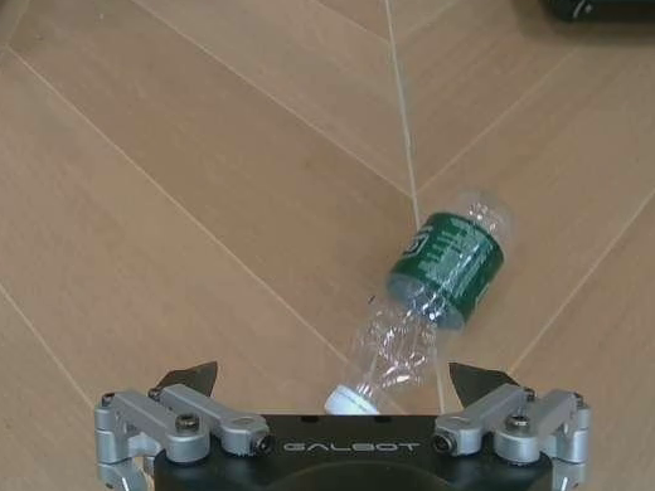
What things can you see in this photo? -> Plastic bottle, wood-look floor, gripper, dark object at the top edge
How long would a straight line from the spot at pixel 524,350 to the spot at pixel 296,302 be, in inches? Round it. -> 6 inches
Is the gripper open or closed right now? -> Open
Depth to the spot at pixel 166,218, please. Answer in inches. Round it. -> 15 inches
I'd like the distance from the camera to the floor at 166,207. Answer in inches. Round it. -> 15 inches
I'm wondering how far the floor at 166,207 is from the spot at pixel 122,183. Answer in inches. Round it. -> 2 inches
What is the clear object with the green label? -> A plastic bottle
